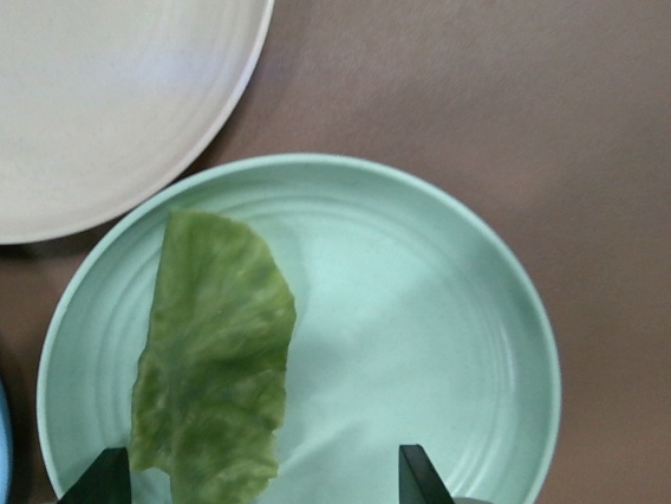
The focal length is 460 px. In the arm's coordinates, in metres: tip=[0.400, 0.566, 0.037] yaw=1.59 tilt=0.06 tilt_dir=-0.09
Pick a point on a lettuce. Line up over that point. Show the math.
Lettuce: pixel (213, 373)
Going straight down, the gripper lands at: (268, 429)
Offset right in the picture ≈ -0.021 m
Offset up in the picture ≈ 0.025 m
Picture right, in the arm's axes = (cos(yaw), sin(yaw)) = (cos(1.59), sin(1.59)) = (-0.019, 1.000)
Picture up, in the arm's axes = (-sin(yaw), cos(yaw)) = (-1.000, -0.019)
Move = offset right × picture right + offset up × picture up = -0.021 × (-0.019, 1.000) + 0.025 × (-1.000, -0.019) = (-0.025, -0.021) m
Goal = tip + move = (0.400, 0.566) + (-0.025, -0.021) = (0.375, 0.545) m
Distance to move = √((-0.025)² + (-0.021)²) = 0.033 m
Already lined up (within 0.02 m)? 0.033 ≥ 0.02, so no
